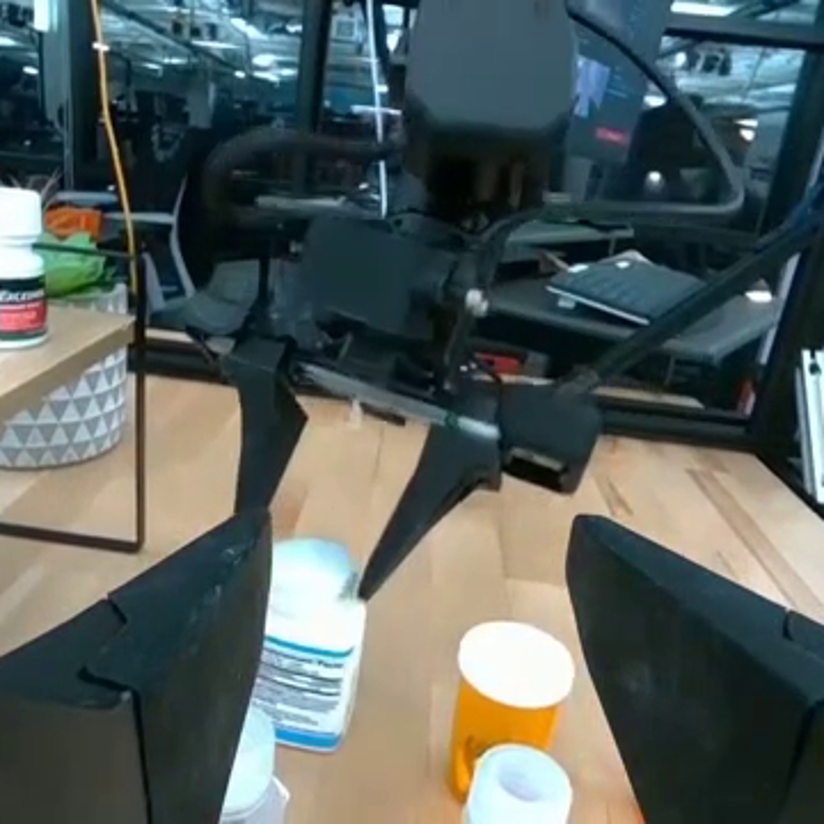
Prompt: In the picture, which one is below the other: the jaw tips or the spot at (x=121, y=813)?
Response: the spot at (x=121, y=813)

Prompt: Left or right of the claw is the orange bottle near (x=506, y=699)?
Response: right

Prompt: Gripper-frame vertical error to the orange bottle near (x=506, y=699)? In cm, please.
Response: down 13.9

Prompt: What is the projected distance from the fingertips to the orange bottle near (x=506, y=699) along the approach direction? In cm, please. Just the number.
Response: 13.0

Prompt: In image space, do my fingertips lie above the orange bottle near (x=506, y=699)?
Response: yes

